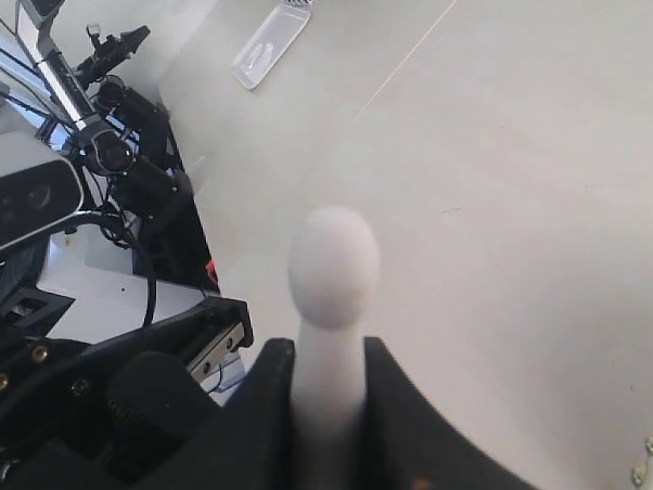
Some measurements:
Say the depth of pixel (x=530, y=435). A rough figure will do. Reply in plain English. Its depth is about 13in.
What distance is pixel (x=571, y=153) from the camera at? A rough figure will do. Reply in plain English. 16in or so.
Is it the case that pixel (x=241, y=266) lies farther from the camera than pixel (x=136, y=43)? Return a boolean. false
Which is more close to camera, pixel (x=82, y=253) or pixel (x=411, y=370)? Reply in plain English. I'd say pixel (x=411, y=370).
